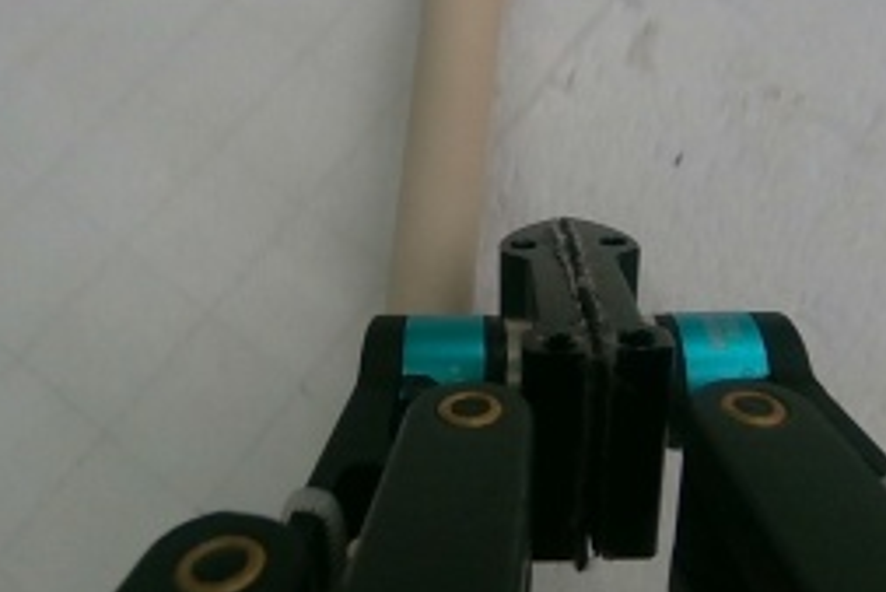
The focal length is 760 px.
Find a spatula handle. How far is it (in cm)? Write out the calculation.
Location: (457, 68)
Edge pixels: (415, 72), (495, 80)
Size in the image = sqrt((495 - 415)**2 + (80 - 72)**2) = 80 px
Real size ~ 1.5 cm
Distance = focal length * real size / size in the image = 760 * 1.5 / 80 = 14.2 cm
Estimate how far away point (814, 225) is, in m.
0.135
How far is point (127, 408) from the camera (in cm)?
12.1
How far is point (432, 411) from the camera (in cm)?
6.6
